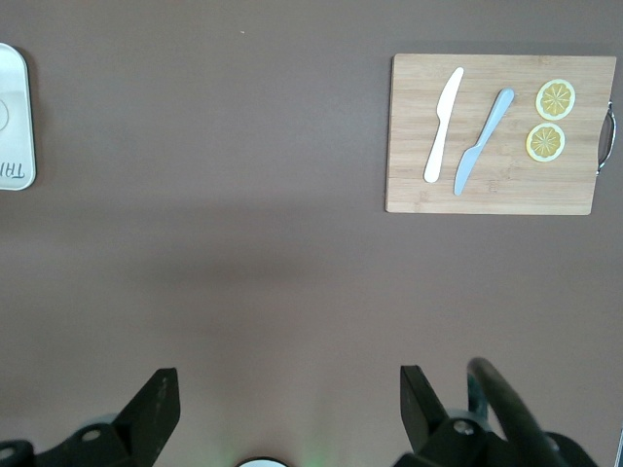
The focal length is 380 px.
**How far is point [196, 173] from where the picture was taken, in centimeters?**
~60.5 centimeters

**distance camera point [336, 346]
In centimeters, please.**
~65.8 centimeters

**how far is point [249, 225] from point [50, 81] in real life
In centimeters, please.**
~38.0 centimeters

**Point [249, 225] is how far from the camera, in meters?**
~0.620 meters

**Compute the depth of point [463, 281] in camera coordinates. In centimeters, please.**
~63.2 centimeters

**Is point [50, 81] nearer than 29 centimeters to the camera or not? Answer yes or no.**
no

